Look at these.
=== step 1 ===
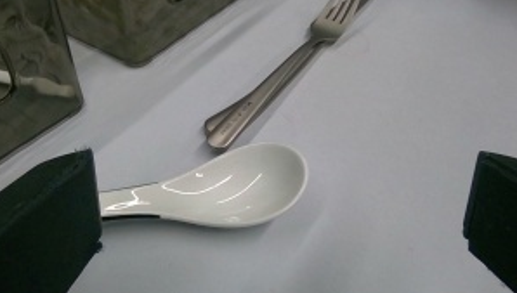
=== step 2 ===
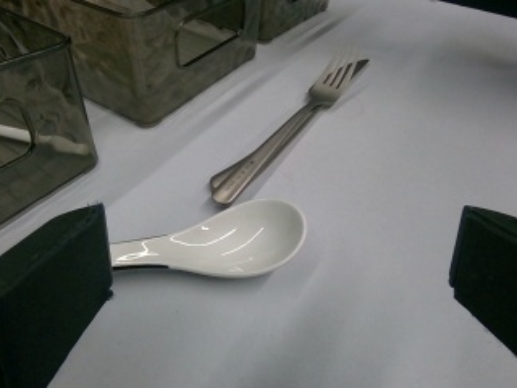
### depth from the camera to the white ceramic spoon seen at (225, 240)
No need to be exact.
About 19 centimeters.

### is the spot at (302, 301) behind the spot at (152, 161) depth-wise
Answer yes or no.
no

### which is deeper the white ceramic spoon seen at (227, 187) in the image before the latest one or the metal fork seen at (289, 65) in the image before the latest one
It's the metal fork.

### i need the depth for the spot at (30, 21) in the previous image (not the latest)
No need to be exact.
Its depth is about 16 centimeters.

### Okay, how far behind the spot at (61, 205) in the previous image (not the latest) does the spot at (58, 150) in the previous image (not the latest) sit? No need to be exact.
Around 13 centimeters deeper.

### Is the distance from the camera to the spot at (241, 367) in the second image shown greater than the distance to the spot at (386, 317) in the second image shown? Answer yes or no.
no

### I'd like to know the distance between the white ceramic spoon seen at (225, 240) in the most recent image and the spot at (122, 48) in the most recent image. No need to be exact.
Looks like 13 centimeters.

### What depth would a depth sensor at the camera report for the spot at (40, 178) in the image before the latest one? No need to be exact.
The spot at (40, 178) in the image before the latest one sits about 7 centimeters away.

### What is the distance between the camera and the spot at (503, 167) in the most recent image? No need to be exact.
I'd estimate 26 centimeters.

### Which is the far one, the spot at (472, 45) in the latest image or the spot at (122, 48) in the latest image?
the spot at (472, 45) in the latest image

